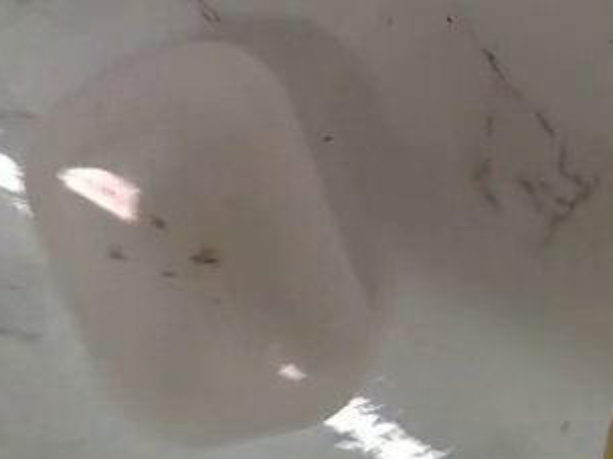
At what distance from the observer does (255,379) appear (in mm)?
138

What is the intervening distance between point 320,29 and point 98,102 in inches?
1.56

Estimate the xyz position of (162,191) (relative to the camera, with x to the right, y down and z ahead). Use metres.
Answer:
(-0.024, -0.007, 0.133)

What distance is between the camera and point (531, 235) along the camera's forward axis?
0.403 ft

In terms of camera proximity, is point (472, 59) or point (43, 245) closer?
point (472, 59)

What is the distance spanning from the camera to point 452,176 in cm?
12.3

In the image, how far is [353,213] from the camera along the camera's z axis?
12.7 centimetres

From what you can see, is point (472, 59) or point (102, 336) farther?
point (102, 336)

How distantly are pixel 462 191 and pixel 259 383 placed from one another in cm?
4.7

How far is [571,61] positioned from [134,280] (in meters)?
0.079

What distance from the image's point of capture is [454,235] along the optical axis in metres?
0.125

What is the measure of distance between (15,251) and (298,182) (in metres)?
0.053

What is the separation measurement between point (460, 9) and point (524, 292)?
0.146 ft

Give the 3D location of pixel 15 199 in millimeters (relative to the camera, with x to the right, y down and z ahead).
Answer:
(-51, -5, 139)

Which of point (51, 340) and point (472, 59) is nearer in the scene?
point (472, 59)

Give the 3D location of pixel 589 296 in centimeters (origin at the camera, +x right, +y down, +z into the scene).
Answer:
(4.3, 1.0, 12.3)

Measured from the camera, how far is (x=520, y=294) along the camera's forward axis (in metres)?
0.125

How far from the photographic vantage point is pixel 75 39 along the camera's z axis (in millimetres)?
129

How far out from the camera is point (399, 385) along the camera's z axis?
13.3 centimetres

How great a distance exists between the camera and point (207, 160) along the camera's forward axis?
130mm

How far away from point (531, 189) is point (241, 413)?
0.061 m
